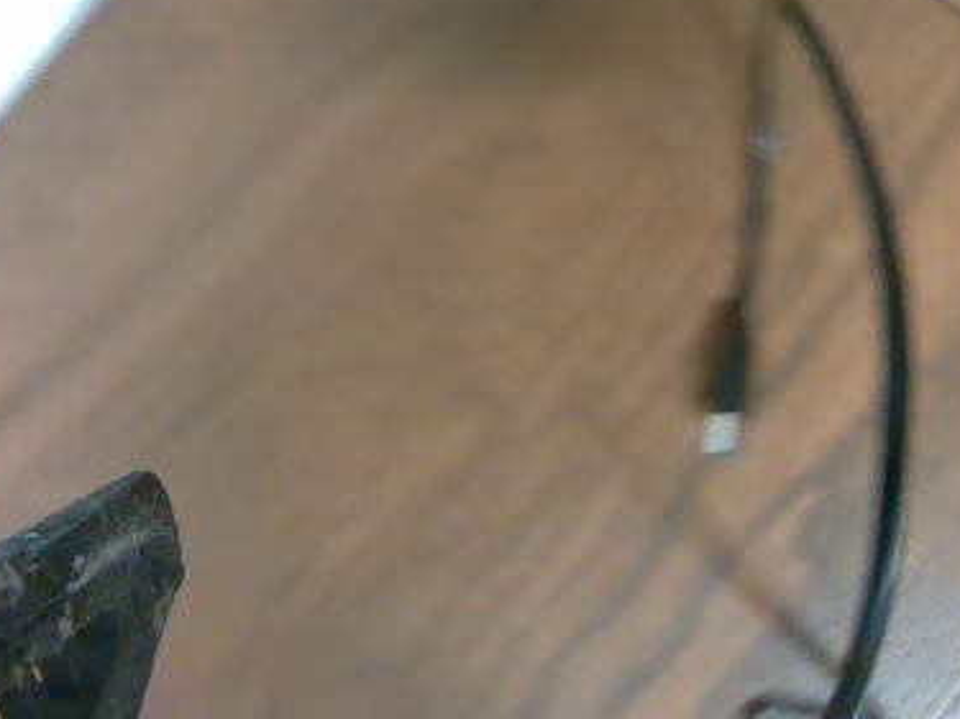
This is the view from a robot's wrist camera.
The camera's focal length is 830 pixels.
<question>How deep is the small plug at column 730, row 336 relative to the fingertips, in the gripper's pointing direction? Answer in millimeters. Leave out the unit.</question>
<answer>170</answer>
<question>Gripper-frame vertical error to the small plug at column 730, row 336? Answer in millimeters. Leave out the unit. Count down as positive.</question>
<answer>+69</answer>
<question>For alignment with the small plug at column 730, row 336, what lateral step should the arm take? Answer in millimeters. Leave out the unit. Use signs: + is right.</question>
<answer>+52</answer>
